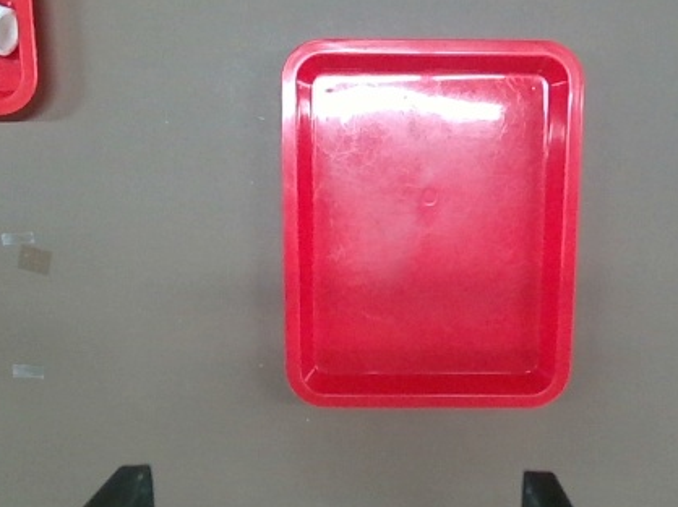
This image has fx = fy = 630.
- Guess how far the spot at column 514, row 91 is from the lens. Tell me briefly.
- The spot at column 514, row 91 sits about 565 millimetres away.
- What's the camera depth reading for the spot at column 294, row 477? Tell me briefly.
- Roughly 635 millimetres from the viewpoint.
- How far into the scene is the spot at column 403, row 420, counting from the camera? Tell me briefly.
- 618 millimetres or so.
